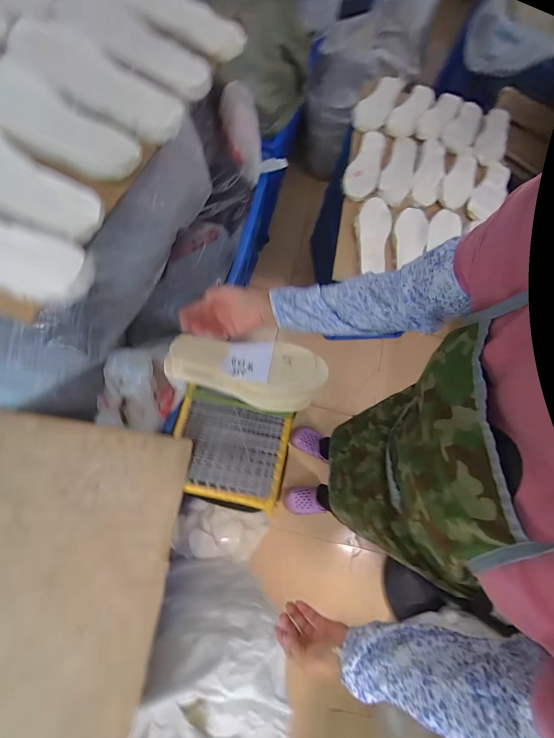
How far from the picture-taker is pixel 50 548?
20.58 inches

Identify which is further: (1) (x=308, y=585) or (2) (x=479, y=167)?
(1) (x=308, y=585)

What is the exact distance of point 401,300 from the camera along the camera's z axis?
0.403 meters

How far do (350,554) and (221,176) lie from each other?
135.5cm

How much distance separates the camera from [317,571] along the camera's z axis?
109.0 cm

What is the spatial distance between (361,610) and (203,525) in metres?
0.649

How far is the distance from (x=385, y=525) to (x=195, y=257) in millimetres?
723

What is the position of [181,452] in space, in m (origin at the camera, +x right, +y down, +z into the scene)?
(-0.191, 0.168, 0.597)

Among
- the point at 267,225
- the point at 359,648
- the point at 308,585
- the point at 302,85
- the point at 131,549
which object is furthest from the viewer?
the point at 267,225

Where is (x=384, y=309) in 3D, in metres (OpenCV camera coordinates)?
(0.155, -0.086, 0.430)

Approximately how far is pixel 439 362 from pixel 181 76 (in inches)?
21.75

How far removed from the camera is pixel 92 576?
21.06 inches

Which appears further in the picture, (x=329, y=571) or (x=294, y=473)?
(x=294, y=473)

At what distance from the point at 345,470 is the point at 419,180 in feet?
2.851

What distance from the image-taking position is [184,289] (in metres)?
0.775

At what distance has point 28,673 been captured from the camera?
19.94 inches

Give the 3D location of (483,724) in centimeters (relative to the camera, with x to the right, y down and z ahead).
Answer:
(19.0, 32.7, 27.4)

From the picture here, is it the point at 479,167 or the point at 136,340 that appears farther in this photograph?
the point at 479,167

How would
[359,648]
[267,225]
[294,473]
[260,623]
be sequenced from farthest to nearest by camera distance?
[267,225], [294,473], [260,623], [359,648]

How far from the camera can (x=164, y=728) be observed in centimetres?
68.2

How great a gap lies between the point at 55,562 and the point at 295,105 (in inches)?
54.75

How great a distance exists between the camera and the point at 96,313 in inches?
22.14

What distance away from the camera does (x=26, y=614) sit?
1.653 ft
